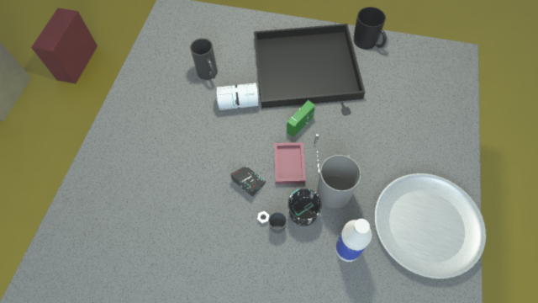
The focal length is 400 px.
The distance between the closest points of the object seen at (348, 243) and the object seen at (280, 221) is 5 in.
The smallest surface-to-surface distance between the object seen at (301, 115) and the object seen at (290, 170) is 1 in.
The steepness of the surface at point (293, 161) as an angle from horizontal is 0 deg.
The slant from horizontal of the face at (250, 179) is 33 deg.
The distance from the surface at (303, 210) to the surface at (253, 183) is 6 in.
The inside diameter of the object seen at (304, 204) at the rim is 3 in.
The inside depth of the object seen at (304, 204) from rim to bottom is 2 in.
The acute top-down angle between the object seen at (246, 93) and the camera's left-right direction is 7 deg.
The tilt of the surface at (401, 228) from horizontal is 0 deg.
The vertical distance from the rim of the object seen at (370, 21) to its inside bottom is 4 in.
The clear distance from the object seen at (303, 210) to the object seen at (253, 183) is 4 in.
